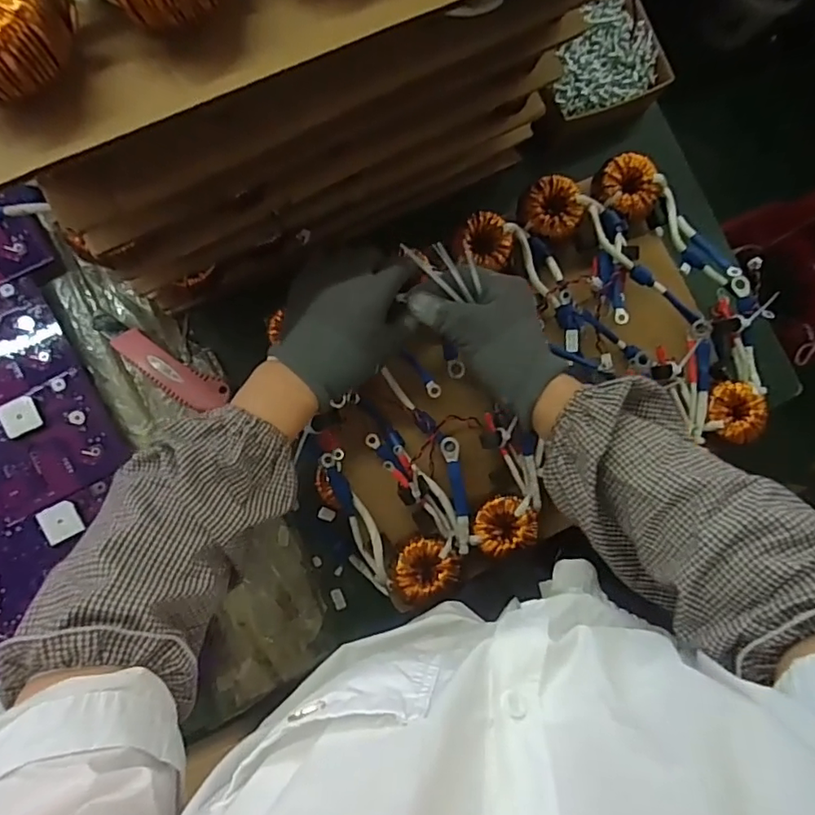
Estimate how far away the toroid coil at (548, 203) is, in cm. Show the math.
Edge pixels: (553, 174), (553, 241)
Physical size across the view ~ 6.4 cm
Size in the image = 241 - 174 = 67 px
Focal length ~ 550 px
Distance = focal length * physical size / size in the image = 550 * 6.4 / 67 = 52.5 cm
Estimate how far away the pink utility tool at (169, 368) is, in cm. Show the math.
Edge pixels: (110, 338), (223, 406)
Physical size across the view ~ 12.8 cm
Size in the image = sqrt((223 - 110)**2 + (406 - 338)**2) = 132 px
Distance = focal length * physical size / size in the image = 550 * 12.8 / 132 = 53.3 cm
